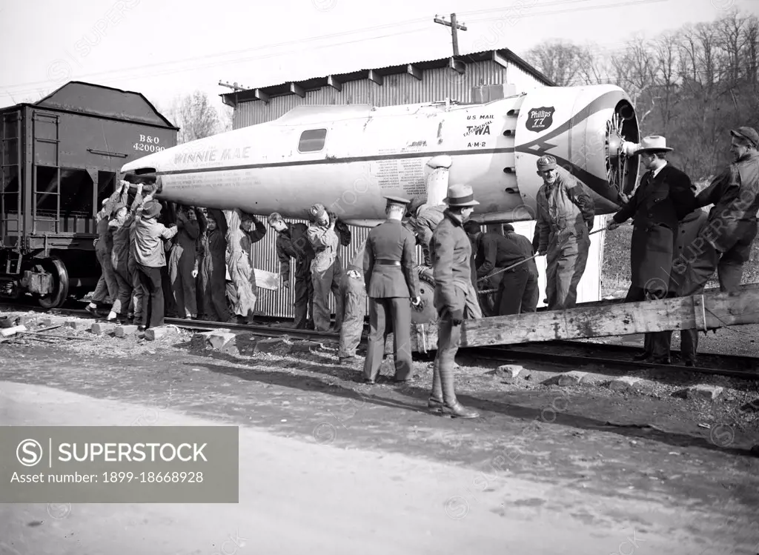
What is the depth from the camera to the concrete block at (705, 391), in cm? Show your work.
Opposite edges: (688, 387), (722, 392)
Physical size across the view ≈ 31.7 cm
Apparent size = √((722 − 688)² + (392 − 387)²) = 34 px
Focal length ≈ 690 px
Depth = focal length × physical size / apparent size = 690 × 31.7 / 34 = 643.3 cm
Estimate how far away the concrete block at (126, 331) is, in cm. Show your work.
Opposite edges: (113, 331), (137, 331)
Physical size across the view ≈ 37.7 cm
Apparent size = 137 − 113 = 24 px
Depth = focal length × physical size / apparent size = 690 × 37.7 / 24 = 1083.9 cm
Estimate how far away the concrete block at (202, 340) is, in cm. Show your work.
Opposite edges: (189, 344), (212, 344)
Physical size across the view ≈ 33.4 cm
Apparent size = 212 − 189 = 23 px
Depth = focal length × physical size / apparent size = 690 × 33.4 / 23 = 1002.0 cm
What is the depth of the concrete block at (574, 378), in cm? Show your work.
Opposite edges: (559, 377), (587, 374)
Physical size across the view ≈ 28.0 cm
Apparent size = √((587 − 559)² + (377 − 374)²) = 28 px
Depth = focal length × physical size / apparent size = 690 × 28.0 / 28 = 690.0 cm
